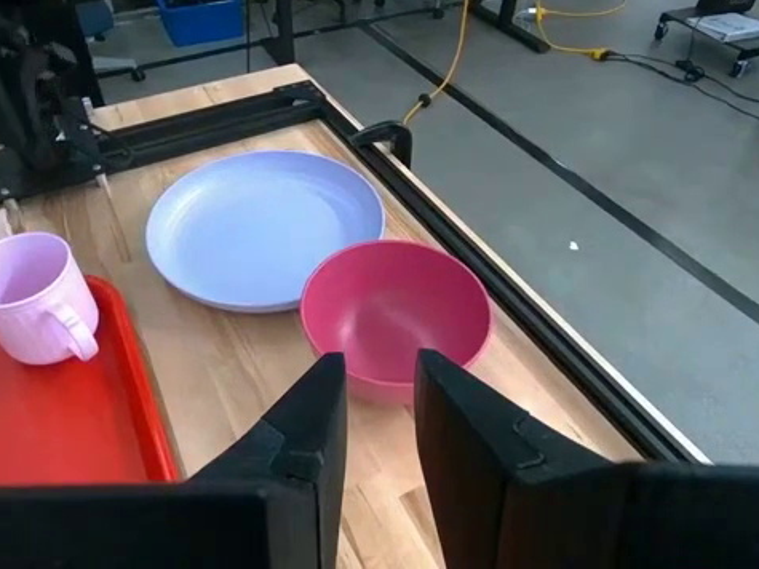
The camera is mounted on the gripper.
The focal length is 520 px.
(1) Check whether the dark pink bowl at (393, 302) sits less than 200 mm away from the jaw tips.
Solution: nope
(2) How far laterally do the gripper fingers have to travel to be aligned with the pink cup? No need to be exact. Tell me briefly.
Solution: Looks like 249 mm left.
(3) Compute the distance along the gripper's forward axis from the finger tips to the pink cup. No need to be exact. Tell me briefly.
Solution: Approximately 277 mm.
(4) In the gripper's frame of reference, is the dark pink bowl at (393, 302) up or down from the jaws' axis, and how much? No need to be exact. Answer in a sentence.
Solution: Move the gripper 125 mm down.
